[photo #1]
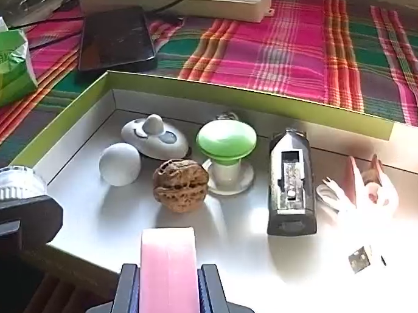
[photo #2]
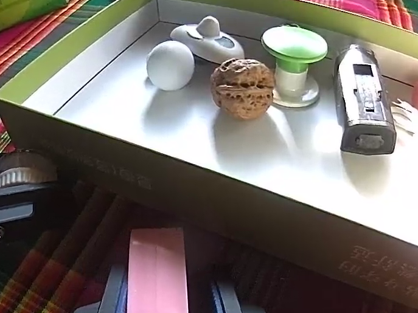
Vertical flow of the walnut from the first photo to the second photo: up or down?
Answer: up
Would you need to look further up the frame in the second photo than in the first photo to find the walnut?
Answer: yes
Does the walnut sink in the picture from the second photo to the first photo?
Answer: yes
